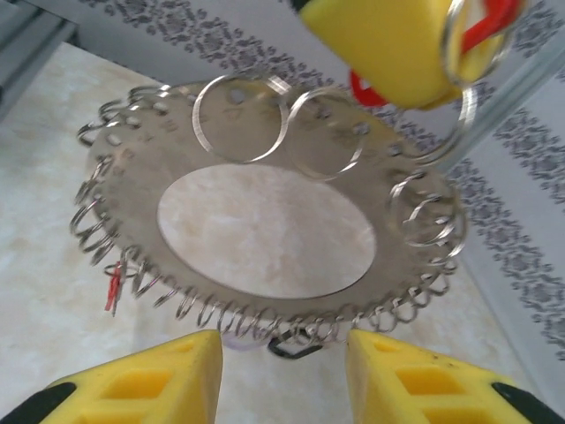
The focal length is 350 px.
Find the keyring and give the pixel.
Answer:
(124, 212)

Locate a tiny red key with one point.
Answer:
(114, 288)

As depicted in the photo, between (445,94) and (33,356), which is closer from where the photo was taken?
(445,94)

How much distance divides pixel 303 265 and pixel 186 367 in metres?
0.35

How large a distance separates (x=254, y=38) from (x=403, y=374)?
1.914 ft

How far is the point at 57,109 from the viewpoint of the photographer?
1.245 ft

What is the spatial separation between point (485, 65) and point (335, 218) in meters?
0.43

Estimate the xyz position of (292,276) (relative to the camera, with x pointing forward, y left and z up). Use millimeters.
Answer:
(395, -11, -68)

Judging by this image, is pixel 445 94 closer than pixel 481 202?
Yes

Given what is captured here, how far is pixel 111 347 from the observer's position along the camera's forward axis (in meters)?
0.25

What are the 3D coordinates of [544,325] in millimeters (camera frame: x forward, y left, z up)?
(539, -410, -172)

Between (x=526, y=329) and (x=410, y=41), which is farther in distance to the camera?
(x=526, y=329)

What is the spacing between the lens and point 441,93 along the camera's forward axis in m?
0.08

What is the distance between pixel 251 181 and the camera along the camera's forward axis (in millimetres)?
471

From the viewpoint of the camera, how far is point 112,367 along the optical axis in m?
0.07

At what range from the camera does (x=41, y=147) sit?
33.6 centimetres

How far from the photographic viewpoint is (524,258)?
0.59m

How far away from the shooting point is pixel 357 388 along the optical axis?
82 millimetres

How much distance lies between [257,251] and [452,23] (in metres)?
0.34
